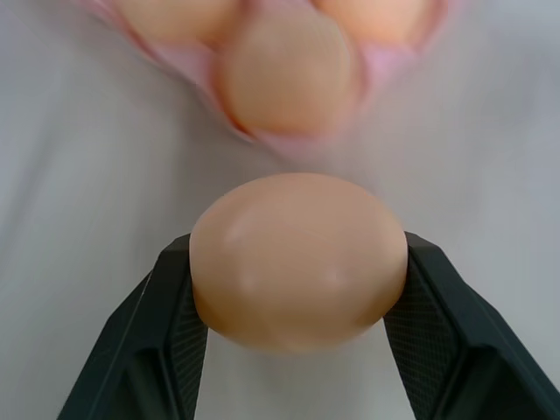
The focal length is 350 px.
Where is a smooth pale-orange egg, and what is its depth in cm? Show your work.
Pixel: (300, 255)
Edges: (191, 267), (407, 258)
Size in the image = sqrt((407 - 191)^2 + (267 - 258)^2) = 216 px
Actual size: about 4.5 cm
Distance from the camera = focal length * actual size / size in the image = 350 * 4.5 / 216 = 7.3 cm
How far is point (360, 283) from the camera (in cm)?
6.8
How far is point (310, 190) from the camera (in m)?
0.075
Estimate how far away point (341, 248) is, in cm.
6.9
